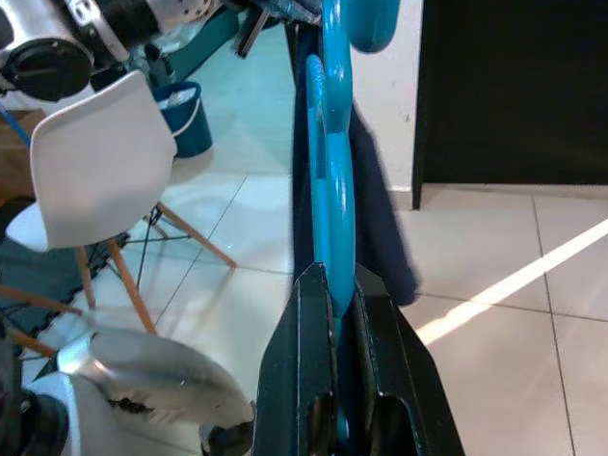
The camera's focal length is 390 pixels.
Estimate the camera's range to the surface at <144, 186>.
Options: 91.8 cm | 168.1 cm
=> 91.8 cm
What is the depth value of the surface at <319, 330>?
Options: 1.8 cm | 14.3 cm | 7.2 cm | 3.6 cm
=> 7.2 cm
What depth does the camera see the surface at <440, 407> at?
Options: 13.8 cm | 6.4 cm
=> 6.4 cm
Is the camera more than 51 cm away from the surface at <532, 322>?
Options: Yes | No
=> Yes
